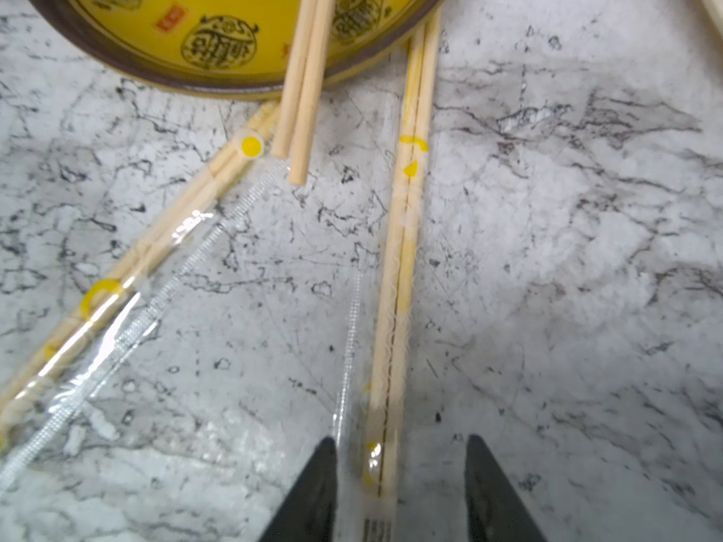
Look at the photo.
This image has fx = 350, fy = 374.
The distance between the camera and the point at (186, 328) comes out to 11.7 centimetres.
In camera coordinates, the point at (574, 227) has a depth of 11.0 centimetres.
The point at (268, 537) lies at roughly 6.8 centimetres from the camera.
